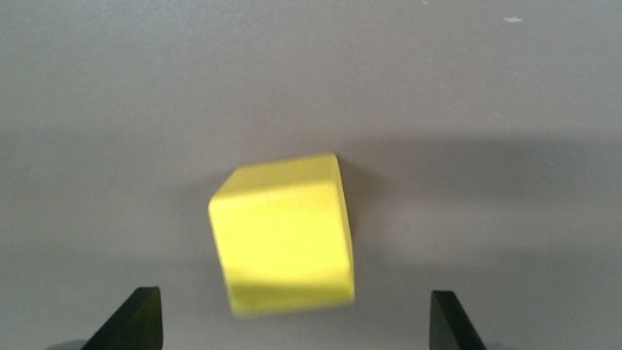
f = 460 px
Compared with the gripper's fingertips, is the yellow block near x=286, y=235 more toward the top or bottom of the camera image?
top

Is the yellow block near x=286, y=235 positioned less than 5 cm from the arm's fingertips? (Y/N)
Y

